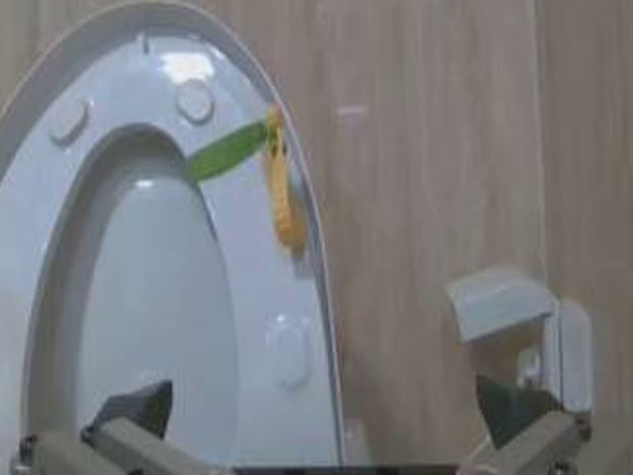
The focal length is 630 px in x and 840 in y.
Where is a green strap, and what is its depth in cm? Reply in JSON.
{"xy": [229, 151], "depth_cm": 60.4}
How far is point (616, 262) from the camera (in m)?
0.65
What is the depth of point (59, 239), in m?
0.63
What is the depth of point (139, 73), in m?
0.65
